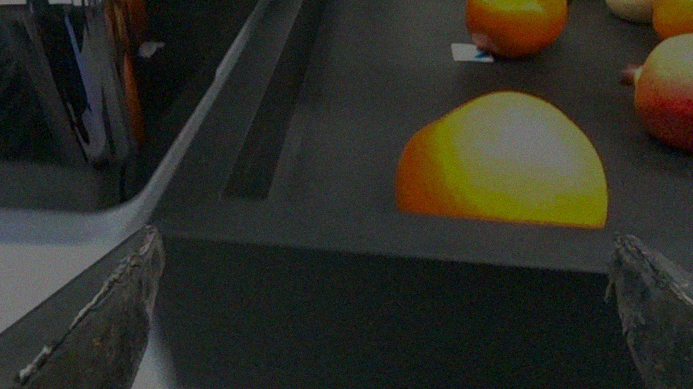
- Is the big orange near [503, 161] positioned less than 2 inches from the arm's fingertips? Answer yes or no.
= no
